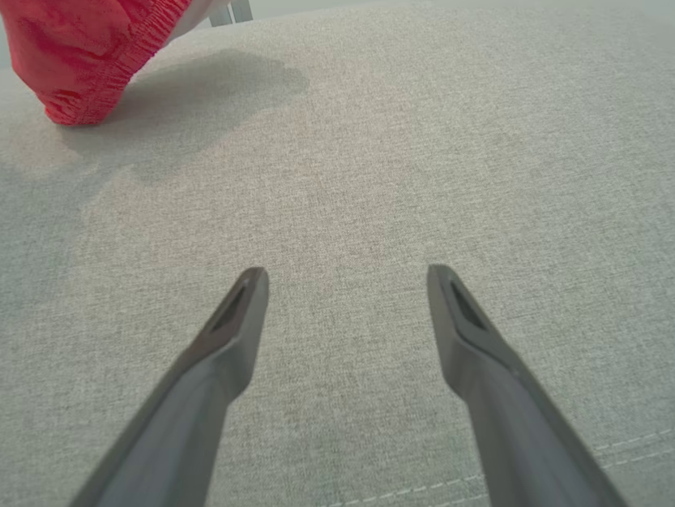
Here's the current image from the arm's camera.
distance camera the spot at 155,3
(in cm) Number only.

22.2

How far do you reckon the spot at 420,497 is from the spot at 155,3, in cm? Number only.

28.1

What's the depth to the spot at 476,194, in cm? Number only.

21.3

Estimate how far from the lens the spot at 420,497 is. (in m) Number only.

0.150

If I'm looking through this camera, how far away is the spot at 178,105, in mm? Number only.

287

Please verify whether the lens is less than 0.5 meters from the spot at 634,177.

yes

